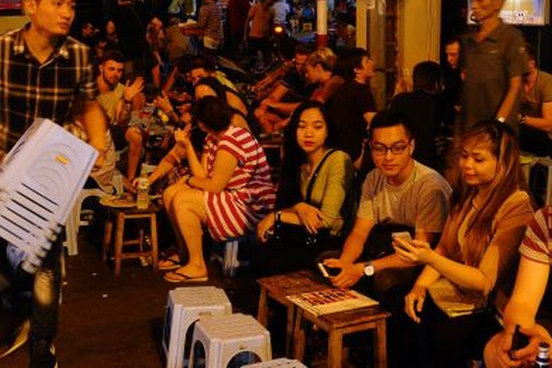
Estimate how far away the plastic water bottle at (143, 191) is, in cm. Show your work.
Endpoints: (143, 177), (143, 209)
Real size ≈ 25.3 cm
Apparent size = 209 - 177 = 32 px
Focal length ≈ 780 px
Distance = focal length × real size / apparent size = 780 × 25.3 / 32 = 616.7 cm
